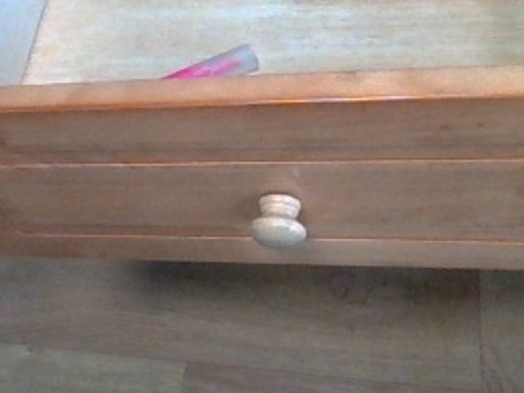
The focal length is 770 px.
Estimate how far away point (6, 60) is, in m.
0.444
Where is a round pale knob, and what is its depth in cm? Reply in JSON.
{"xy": [278, 230], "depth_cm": 33.4}
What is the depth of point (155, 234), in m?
0.394
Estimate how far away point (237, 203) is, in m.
0.350
